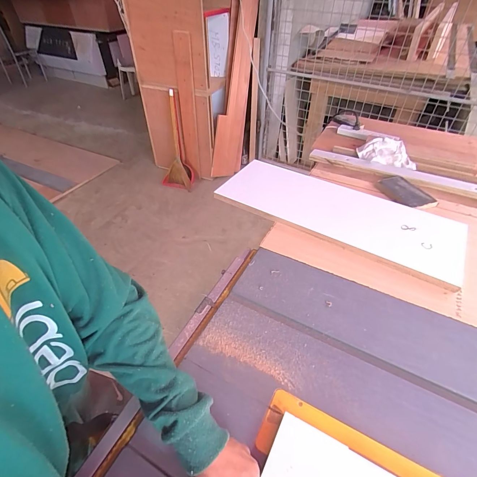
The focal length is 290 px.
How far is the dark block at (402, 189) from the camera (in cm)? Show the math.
Opposite edges: (381, 178), (427, 208)
Physical size ≈ 16.8 cm
Size in the image = √((427 - 381)² + (208 - 178)²) = 55 px
Distance = focal length × physical size / size in the image = 290 × 16.8 / 55 = 88.6 cm
